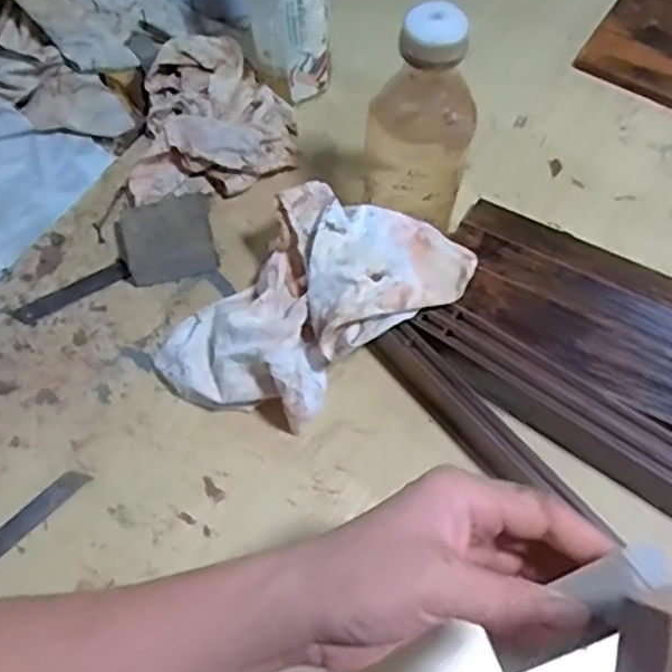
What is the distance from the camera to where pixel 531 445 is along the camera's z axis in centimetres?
50.4

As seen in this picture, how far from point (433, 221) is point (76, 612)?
0.357 metres

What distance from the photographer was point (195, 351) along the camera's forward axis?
521 mm

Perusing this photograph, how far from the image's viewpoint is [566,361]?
1.724ft

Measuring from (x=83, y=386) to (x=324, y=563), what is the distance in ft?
1.031

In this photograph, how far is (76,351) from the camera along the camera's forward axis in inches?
22.12

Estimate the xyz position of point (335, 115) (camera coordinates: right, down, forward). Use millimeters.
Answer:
(-1, -203, 665)

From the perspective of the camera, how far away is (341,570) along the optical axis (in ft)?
0.958

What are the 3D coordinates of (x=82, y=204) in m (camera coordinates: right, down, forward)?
(-0.218, -0.112, 0.615)

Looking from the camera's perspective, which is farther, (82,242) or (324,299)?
(82,242)

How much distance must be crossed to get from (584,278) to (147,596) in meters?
0.381

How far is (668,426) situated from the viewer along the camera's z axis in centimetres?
50.7

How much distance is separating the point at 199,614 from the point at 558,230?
421mm

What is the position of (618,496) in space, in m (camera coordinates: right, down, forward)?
(0.190, 0.107, 0.502)

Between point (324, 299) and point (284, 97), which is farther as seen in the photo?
point (284, 97)

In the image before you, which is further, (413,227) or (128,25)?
(128,25)

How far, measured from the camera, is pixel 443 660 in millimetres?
460

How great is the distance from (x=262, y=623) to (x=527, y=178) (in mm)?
458

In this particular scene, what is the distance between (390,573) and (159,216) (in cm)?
38.9

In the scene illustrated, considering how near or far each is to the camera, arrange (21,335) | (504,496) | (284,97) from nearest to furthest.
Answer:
(504,496) < (21,335) < (284,97)

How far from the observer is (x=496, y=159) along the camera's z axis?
0.641 meters

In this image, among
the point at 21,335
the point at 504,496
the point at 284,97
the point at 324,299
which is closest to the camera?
the point at 504,496

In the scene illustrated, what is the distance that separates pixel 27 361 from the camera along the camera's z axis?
1.827ft
